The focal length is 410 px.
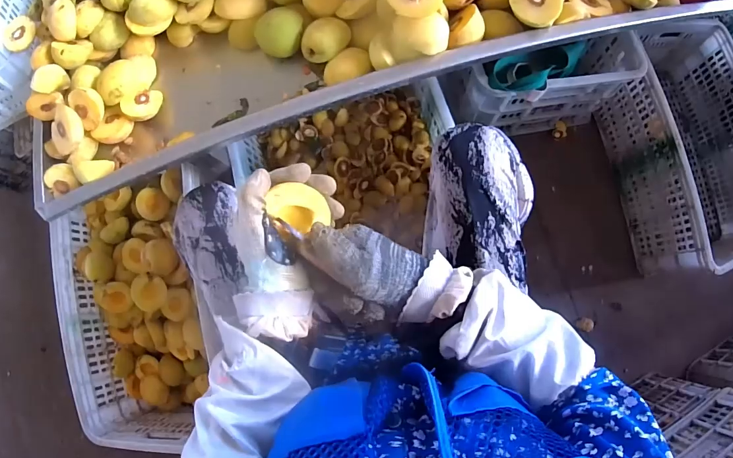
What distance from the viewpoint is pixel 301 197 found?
345 millimetres

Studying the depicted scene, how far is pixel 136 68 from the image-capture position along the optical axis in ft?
1.505

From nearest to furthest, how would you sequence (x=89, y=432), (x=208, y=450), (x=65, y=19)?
(x=208, y=450), (x=65, y=19), (x=89, y=432)

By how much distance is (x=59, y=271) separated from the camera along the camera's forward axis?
62.3cm

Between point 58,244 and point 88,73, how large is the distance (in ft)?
1.239

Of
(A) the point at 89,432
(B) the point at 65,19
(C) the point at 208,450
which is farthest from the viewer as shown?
(A) the point at 89,432

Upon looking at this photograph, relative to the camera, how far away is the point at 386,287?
1.093ft

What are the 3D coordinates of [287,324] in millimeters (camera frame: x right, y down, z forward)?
(-67, 82, 335)

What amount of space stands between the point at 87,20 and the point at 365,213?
21.72 inches

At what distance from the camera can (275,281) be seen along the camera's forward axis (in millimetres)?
336

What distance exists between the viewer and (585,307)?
797 mm

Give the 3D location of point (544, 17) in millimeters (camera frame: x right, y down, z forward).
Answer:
(214, -248, 400)

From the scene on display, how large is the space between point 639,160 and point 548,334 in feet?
2.176

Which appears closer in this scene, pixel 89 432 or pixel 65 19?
pixel 65 19

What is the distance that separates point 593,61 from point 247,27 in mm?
709

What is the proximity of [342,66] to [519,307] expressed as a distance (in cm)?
33.2

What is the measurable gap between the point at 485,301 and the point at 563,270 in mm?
593

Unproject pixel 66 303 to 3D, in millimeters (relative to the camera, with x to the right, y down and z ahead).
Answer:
(-579, 160, 620)

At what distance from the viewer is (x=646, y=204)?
75.6 centimetres

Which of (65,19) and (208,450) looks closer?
(208,450)

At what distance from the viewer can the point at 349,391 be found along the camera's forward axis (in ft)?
0.942

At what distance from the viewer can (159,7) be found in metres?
0.424
